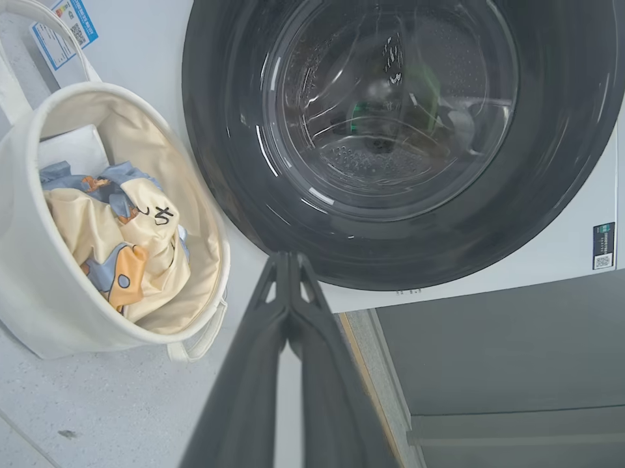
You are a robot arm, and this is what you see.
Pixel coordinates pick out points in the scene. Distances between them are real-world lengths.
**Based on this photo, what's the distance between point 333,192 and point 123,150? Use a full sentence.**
The distance separating point 333,192 and point 123,150 is roughly 29.1 cm.

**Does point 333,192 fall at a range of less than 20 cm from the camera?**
No

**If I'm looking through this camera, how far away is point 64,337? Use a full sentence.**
In camera coordinates, point 64,337 has a depth of 34.5 cm.

